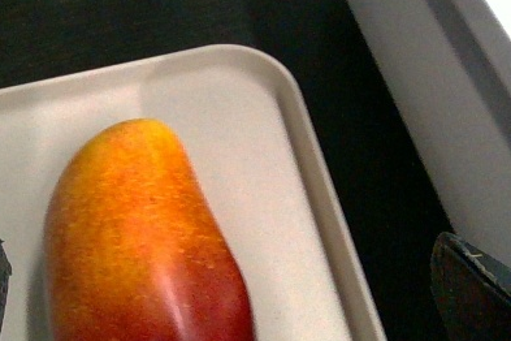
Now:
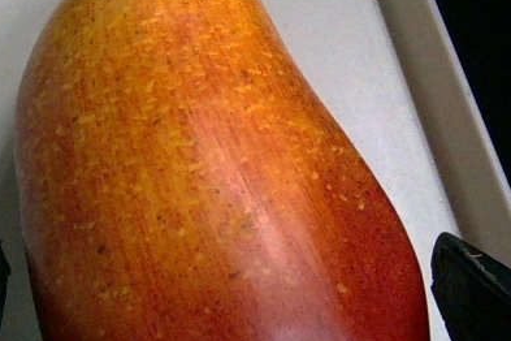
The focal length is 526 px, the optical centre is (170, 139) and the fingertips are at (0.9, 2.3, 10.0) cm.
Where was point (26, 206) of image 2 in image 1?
[45, 270]
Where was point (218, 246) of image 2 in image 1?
[124, 284]
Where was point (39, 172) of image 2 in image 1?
[51, 252]
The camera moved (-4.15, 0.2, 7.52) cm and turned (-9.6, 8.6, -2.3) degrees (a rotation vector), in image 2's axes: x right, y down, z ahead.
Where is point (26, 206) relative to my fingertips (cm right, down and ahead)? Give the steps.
Same point in image 1: (45, 270)
Lens distortion: small
Without the rotation = (45, 270) rotated by (9.6, -8.6, 2.3) degrees = (-41, 176)
Parallax in x = -41 − 26 = -67 px
Pixels from centre = -41 − 170 = -211 px
Depth = (focal length × move right − pixels from centre × move ahead) / parallax = (526 × (-4.15) − (-211) × 7.52) / (-67) = (-2182.9 − (-1586.72)) / (-67) = -596.18 / (-67) = 8.9 cm
Right of the camera = (x − centre x) × depth / focal length = (26 − 170) × 8.9 / 526 = -2.4 cm
Down from the camera = (y − centre y) × depth / focal length = (206 − 139) × 8.9 / 526 = 1.1 cm
From the fingertips = (right, down, depth) − fingertips = (-2.4, 1.1, 8.9) − (0.9, 2.3, 10.0) = (-3.3, -1.2, -1.1) cm
Between the fingers? maybe
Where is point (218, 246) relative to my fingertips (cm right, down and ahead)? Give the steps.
Same point in image 1: (124, 284)
Lens distortion: small
Without the rotation = (124, 284) rotated by (9.6, -8.6, 2.3) degrees = (41, 191)
Parallax in x = 41 − 218 = -177 px
Pixels from centre = 41 − 170 = -129 px
Depth = (focal length × move right − pixels from centre × move ahead) / parallax = (526 × (-4.15) − (-129) × 7.52) / (-177) = (-2182.9 − (-970.08)) / (-177) = -1212.82 / (-177) = 6.9 cm
Right of the camera = (x − centre x) × depth / focal length = (218 − 170) × 6.9 / 526 = 0.6 cm
Down from the camera = (y − centre y) × depth / focal length = (246 − 139) × 6.9 / 526 = 1.4 cm
From the fingertips = (right, down, depth) − fingertips = (0.6, 1.4, 6.9) − (0.9, 2.3, 10.0) = (-0.3, -0.9, -3.1) cm
Between the fingers? no
